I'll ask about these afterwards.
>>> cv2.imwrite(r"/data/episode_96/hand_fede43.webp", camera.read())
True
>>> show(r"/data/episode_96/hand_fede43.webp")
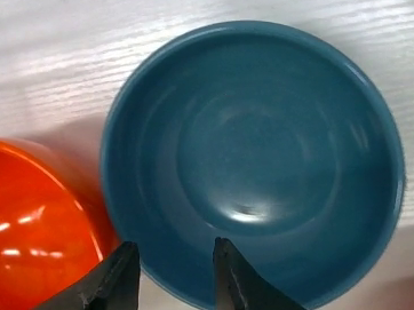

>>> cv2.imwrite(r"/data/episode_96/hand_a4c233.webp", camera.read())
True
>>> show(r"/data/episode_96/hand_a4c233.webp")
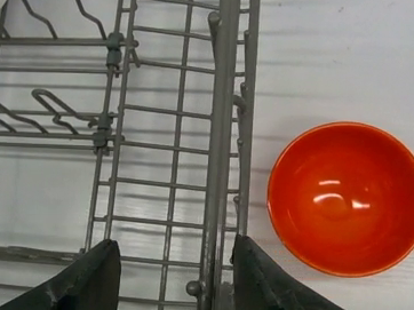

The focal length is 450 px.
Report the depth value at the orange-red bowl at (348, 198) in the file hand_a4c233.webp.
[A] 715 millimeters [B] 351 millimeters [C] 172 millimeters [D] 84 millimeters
B
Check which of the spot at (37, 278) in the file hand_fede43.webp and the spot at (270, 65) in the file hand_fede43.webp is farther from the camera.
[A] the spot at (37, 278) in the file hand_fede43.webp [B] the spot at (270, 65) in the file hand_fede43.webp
A
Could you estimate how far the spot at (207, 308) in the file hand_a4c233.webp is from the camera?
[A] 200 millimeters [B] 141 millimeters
B
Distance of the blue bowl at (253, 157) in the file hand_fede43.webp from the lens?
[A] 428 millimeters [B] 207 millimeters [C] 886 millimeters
B
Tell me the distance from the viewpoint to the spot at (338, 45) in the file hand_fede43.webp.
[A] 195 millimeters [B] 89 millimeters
A
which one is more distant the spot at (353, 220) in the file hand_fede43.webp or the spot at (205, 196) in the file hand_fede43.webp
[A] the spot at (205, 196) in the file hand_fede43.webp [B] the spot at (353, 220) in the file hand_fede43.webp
A
